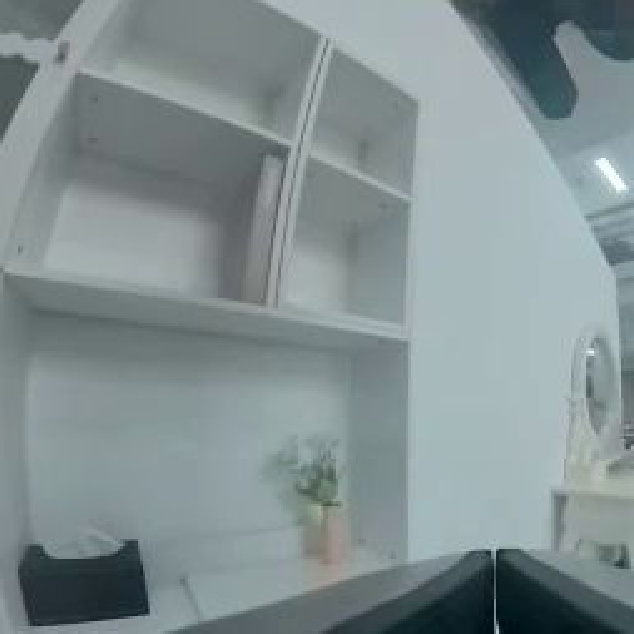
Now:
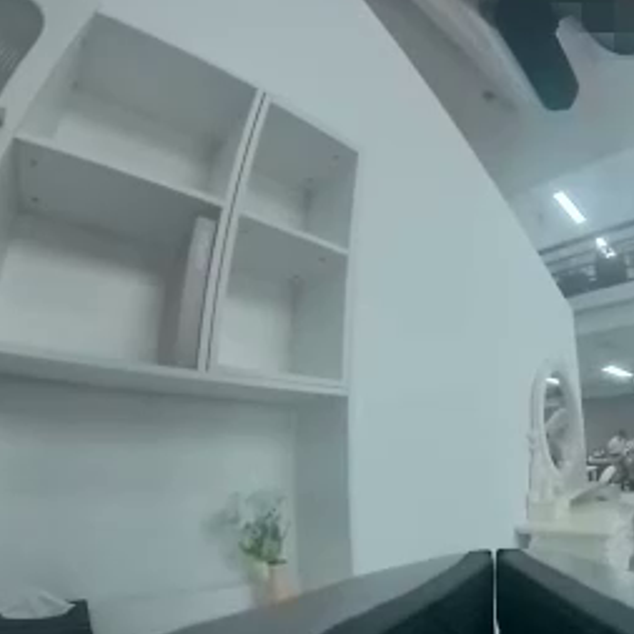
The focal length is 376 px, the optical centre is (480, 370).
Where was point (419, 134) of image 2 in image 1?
[470, 90]
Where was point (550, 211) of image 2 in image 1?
[592, 178]
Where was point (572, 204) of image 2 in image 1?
[614, 172]
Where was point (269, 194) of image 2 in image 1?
[327, 141]
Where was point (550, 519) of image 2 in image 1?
[587, 483]
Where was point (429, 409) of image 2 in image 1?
[477, 365]
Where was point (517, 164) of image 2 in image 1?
[561, 127]
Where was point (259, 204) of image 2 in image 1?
[321, 149]
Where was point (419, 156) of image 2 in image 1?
[470, 113]
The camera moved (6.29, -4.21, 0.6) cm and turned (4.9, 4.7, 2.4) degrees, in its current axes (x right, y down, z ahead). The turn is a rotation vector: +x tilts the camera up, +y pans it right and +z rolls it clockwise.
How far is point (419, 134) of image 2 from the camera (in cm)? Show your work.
In image 1: (470, 90)
Lens distortion: too large to triangulate
Estimated depth ≈ 159.2 cm
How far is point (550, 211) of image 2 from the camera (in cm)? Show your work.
In image 1: (592, 178)
Lens distortion: too large to triangulate
Estimated depth ≈ 484.1 cm
